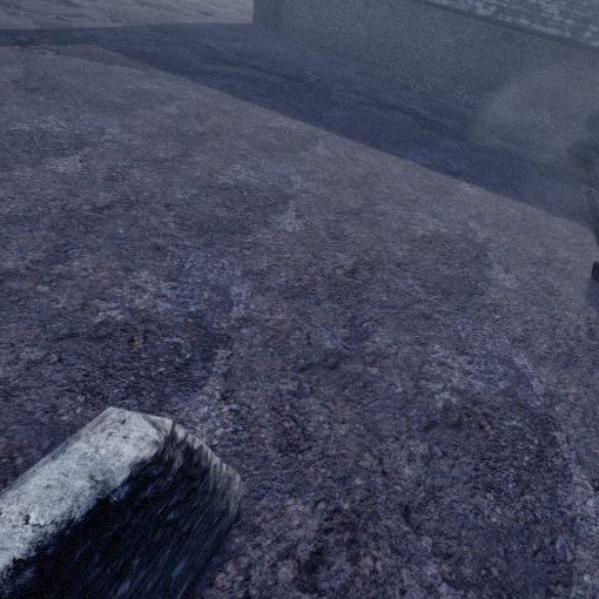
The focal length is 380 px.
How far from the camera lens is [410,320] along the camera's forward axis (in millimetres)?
4392

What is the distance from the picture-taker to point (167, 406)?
3.08m

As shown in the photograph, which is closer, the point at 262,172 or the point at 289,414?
the point at 289,414

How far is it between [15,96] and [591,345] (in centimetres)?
1024

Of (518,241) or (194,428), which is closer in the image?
(194,428)

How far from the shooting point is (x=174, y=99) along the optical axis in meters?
8.85

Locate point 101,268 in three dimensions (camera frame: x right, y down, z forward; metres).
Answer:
(-2.11, -0.33, 4.18)

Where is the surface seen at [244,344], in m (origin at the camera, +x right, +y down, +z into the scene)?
(-0.52, 0.44, 3.70)

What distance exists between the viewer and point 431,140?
10384mm

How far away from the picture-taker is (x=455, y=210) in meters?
7.04

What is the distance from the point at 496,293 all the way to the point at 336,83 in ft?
37.3

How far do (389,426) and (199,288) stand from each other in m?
2.45

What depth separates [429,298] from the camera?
15.7ft

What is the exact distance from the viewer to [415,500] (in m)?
2.80

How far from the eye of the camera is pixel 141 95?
339 inches

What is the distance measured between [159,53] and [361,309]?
1168cm

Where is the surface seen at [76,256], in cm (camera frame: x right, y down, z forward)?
(-240, -46, 426)

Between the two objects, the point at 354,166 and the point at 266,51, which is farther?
the point at 266,51

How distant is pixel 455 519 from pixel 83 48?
1339 centimetres

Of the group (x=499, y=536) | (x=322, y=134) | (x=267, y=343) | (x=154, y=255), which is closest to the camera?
(x=499, y=536)

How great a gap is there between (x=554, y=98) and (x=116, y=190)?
762 inches

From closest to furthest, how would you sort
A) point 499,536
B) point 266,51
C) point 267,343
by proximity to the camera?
point 499,536
point 267,343
point 266,51

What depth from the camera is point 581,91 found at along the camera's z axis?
15.8 meters
